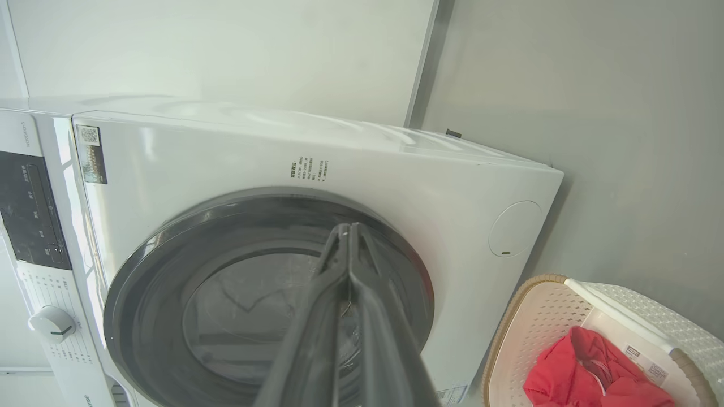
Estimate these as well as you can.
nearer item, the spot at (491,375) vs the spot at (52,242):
spot at (52,242)
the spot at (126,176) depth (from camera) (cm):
33
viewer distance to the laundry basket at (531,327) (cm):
44
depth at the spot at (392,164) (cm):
39
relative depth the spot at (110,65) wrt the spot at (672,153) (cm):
37
